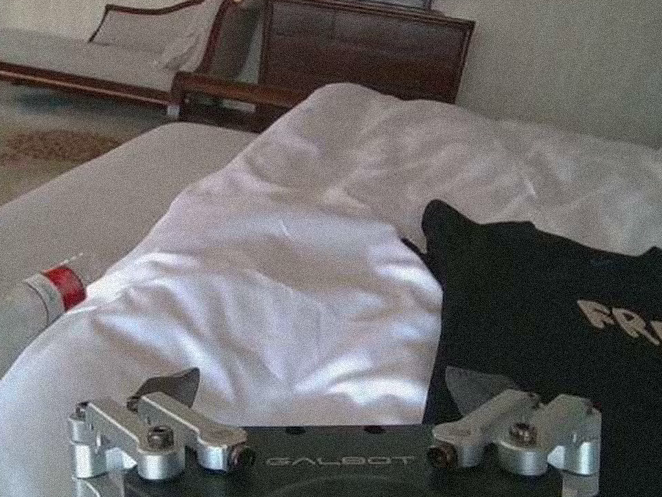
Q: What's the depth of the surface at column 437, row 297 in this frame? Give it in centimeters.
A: 51
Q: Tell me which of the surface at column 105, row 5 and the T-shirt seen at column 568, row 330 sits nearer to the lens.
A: T-shirt seen at column 568, row 330
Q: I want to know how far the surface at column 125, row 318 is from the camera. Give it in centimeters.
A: 37
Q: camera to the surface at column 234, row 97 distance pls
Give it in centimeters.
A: 179
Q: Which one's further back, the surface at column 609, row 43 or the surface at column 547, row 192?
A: surface at column 609, row 43
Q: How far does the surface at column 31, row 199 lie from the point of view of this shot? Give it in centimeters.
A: 101
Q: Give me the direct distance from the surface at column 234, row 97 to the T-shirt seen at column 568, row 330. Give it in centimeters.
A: 150
